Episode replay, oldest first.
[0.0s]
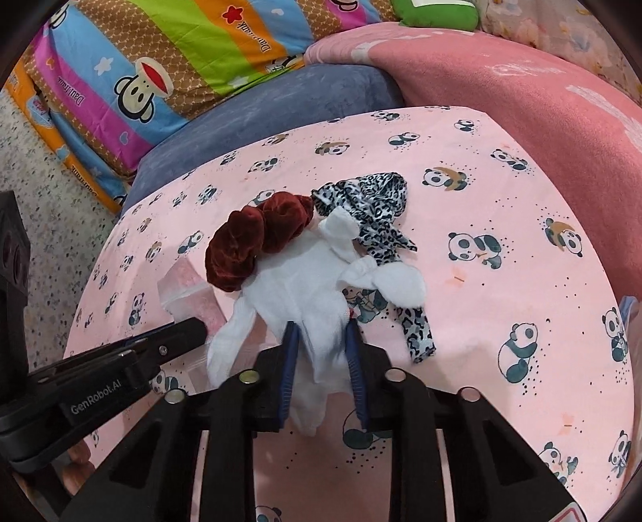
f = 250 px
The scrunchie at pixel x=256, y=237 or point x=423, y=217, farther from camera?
Point x=423, y=217.
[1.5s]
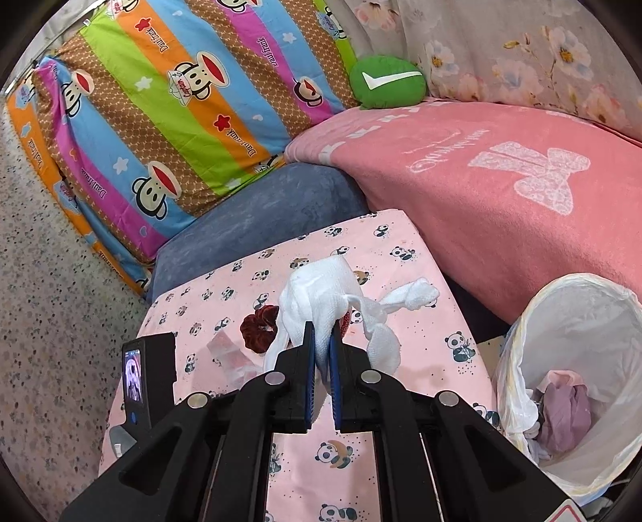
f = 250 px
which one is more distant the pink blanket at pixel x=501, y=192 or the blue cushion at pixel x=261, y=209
The blue cushion.
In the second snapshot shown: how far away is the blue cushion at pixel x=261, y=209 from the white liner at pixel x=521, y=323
0.689 meters.
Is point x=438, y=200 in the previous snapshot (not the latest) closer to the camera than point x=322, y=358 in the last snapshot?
No.
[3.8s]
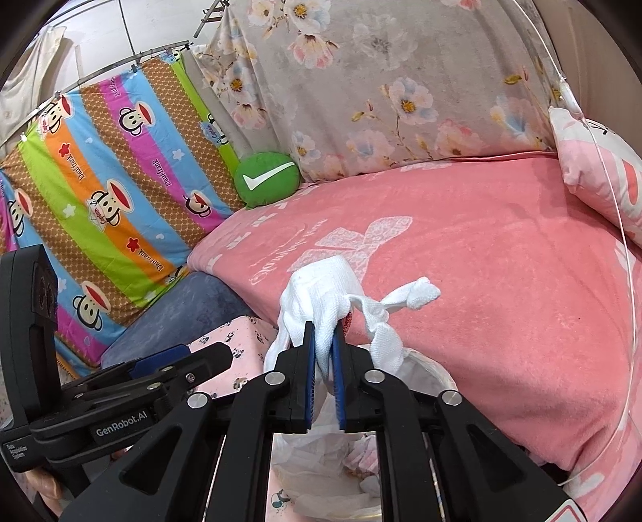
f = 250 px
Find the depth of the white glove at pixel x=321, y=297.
0.138 meters.
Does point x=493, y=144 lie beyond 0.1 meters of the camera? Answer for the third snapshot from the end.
Yes.
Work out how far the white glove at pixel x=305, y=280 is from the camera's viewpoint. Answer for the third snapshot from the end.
0.126 meters.
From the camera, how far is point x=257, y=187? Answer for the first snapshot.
0.221 meters.
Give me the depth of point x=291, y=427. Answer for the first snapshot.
0.104 meters.
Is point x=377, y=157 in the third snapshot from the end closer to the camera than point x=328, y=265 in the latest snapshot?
No.
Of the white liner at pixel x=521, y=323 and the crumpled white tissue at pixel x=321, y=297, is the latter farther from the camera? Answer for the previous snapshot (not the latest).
No.
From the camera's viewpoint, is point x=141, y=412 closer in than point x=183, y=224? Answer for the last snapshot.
Yes.
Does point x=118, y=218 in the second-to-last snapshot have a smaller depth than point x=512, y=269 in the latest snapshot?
No.
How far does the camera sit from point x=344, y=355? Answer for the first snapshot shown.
0.105 meters.
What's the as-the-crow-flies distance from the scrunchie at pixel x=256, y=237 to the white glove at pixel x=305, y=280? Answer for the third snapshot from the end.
0.033 meters.
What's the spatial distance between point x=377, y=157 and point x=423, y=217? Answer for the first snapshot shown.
0.080 meters.
